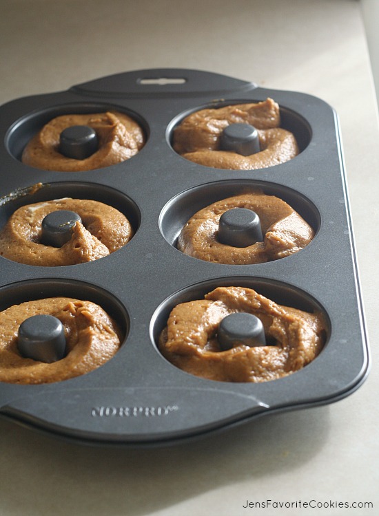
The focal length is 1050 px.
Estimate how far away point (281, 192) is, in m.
0.635
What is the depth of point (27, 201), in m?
0.651
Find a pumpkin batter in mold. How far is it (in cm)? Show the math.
Pixel: (241, 358)
Edges: (160, 336), (324, 339)
Size in the image = sqrt((324 - 160)**2 + (339 - 336)**2) = 164 px
Actual size ~ 8.3 cm
Distance = focal length * actual size / size in the image = 1050 * 8.3 / 164 = 53.1 cm
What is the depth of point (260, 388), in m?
0.487
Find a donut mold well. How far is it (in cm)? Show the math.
Pixel: (243, 281)
Edges: (159, 305), (312, 296)
Size in the image = sqrt((312 - 159)**2 + (305 - 296)**2) = 153 px
Actual size ~ 8.1 cm
Distance = focal length * actual size / size in the image = 1050 * 8.1 / 153 = 55.6 cm
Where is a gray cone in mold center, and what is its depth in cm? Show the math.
Pixel: (240, 331)
Edges: (218, 332), (264, 330)
Size in the image = sqrt((264 - 218)**2 + (332 - 330)**2) = 46 px
Actual size ~ 2.3 cm
Distance = focal length * actual size / size in the image = 1050 * 2.3 / 46 = 52.5 cm
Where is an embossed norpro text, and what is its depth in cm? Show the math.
Pixel: (132, 411)
Edges: (91, 412), (178, 409)
Size in the image = sqrt((178 - 91)**2 + (412 - 409)**2) = 87 px
Actual size ~ 4.0 cm
Distance = focal length * actual size / size in the image = 1050 * 4.0 / 87 = 48.3 cm
